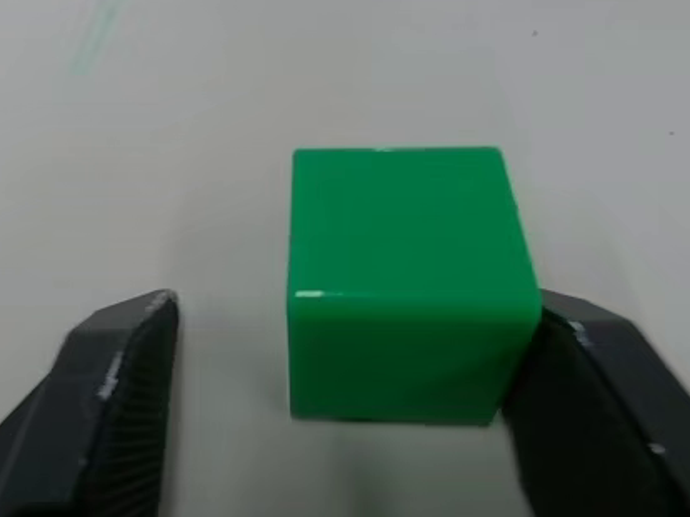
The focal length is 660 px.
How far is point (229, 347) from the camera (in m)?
0.105
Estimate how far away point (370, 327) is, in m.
0.080
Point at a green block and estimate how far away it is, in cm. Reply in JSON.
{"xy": [407, 281], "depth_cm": 7.9}
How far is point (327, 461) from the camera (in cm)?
9.3
